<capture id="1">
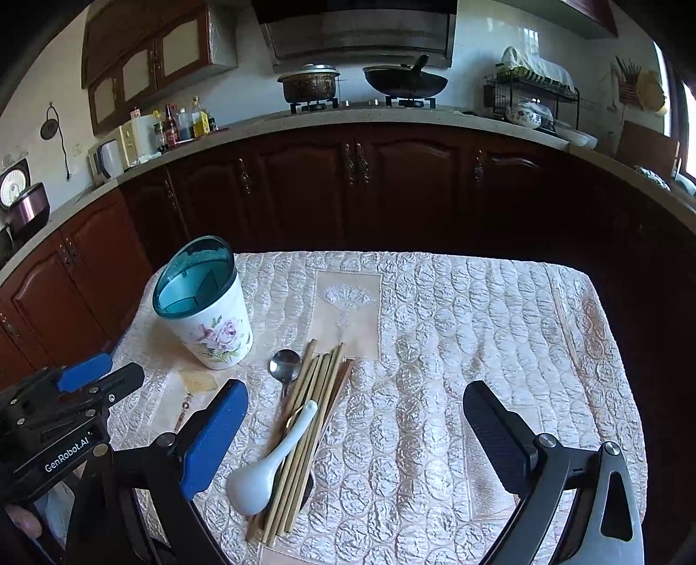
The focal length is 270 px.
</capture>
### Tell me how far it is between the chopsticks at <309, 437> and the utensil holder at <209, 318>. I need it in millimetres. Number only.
166

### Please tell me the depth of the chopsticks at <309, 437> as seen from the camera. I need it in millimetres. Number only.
249

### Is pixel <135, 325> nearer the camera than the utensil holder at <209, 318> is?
no

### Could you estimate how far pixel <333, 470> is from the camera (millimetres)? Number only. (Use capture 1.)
228

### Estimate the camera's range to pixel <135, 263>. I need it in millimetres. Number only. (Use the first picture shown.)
1061

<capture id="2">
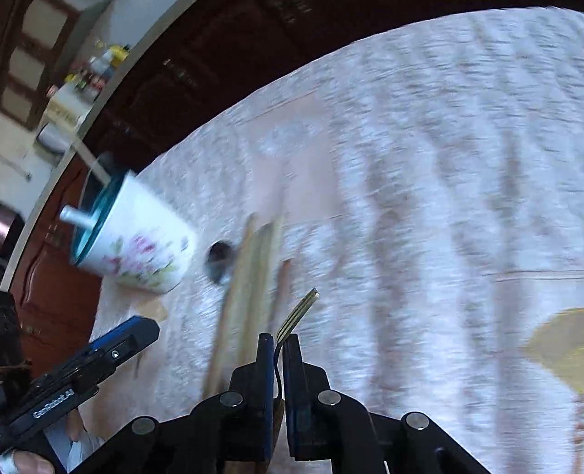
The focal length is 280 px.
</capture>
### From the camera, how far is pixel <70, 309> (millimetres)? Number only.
936

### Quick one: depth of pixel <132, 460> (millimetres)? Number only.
42

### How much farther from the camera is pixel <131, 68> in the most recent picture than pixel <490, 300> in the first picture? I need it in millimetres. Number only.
369

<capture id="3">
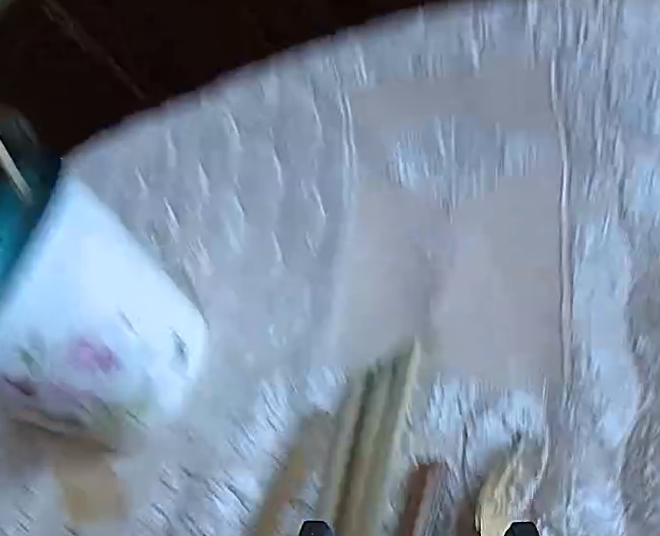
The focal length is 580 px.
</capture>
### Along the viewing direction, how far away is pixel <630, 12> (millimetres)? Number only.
198

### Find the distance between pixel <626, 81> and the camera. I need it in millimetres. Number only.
198

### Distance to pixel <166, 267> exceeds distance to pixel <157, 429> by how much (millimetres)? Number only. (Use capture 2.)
221

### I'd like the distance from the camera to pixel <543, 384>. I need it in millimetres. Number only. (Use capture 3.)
177

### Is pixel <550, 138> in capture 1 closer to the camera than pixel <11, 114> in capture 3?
yes

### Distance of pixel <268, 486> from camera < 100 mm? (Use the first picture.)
no

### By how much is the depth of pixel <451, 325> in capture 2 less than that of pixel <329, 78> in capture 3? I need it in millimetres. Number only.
160

